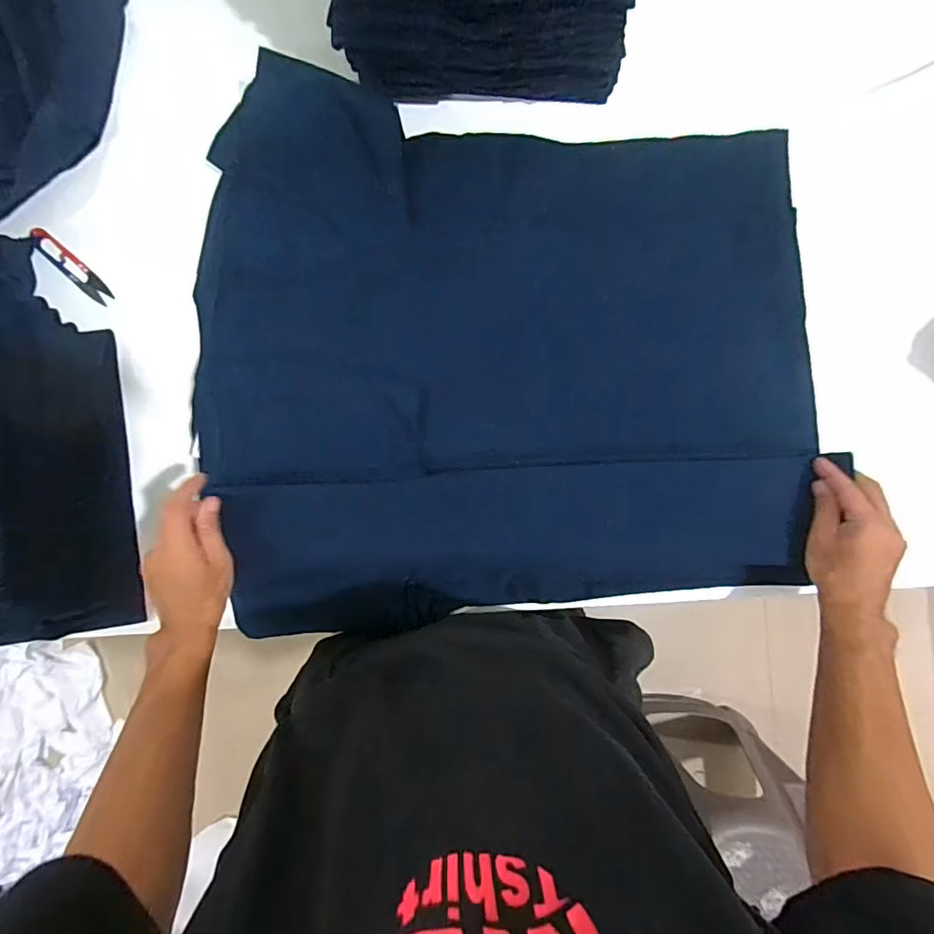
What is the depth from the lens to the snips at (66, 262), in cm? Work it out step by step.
Opposite edges: (31, 229), (110, 300)
Real size across the view ≈ 12.2 cm
Size in the image = √((110 − 31)² + (300 − 229)²) = 106 px
Focal length ≈ 490 px
Depth = focal length × real size ÷ size in the image = 490 × 12.2 ÷ 106 = 56.4 cm
